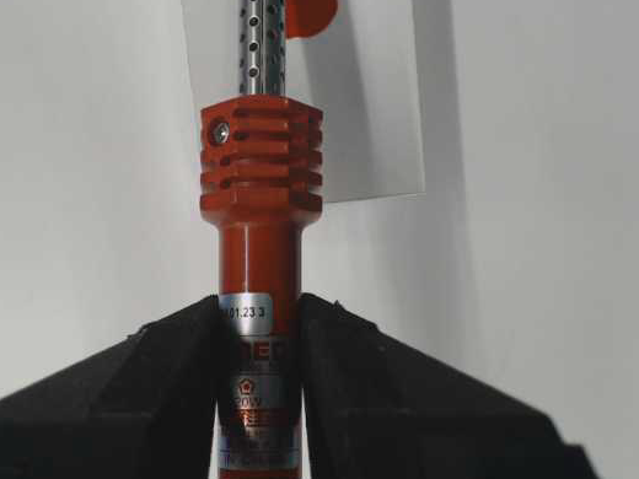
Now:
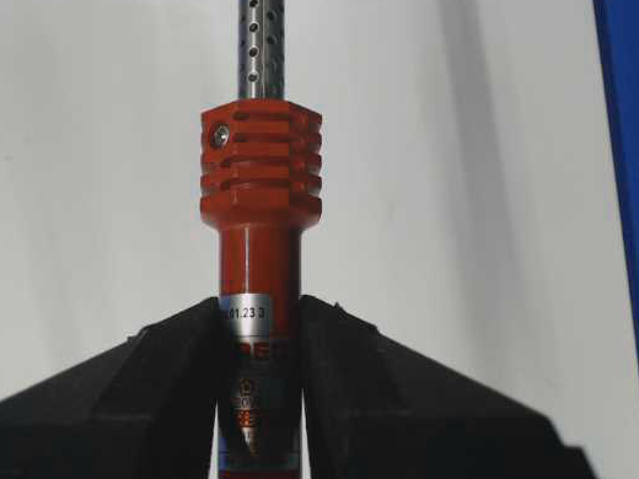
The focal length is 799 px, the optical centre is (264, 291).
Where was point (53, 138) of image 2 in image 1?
hidden
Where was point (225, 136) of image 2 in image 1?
moved
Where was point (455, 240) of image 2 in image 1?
out of view
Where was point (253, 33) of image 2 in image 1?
moved
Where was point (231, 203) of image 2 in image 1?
moved
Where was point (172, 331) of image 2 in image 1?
on the gripper
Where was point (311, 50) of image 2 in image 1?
[377, 287]
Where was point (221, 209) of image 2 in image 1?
moved
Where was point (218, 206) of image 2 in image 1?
moved
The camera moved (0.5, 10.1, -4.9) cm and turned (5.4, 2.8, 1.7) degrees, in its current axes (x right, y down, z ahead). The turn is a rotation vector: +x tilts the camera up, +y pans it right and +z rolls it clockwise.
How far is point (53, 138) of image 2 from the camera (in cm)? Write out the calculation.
In image 1: hidden, so can't triangulate
Depth by eye ≈ 26.7 cm
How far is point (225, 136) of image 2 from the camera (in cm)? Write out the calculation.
In image 1: it moved, so can't triangulate
Depth by eye ≈ 15.7 cm
